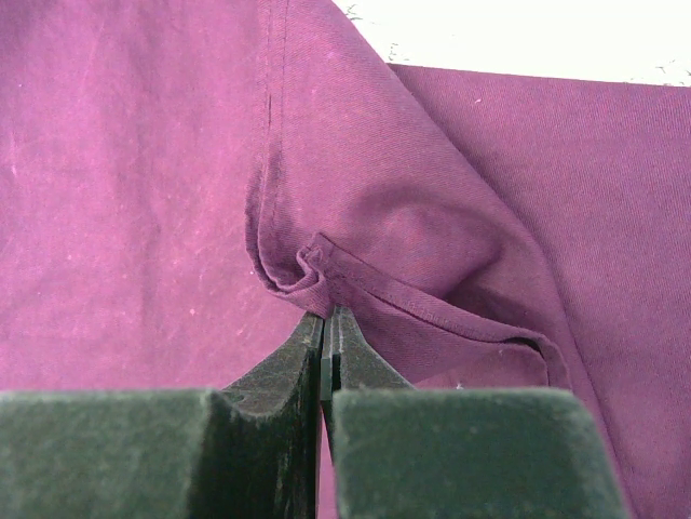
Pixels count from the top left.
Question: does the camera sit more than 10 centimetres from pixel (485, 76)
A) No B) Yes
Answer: B)

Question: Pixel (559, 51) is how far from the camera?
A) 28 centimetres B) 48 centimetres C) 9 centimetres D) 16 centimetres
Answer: D)

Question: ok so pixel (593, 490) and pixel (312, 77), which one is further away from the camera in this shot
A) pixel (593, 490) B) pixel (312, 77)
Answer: B)

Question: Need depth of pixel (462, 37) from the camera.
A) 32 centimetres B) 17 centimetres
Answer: B)

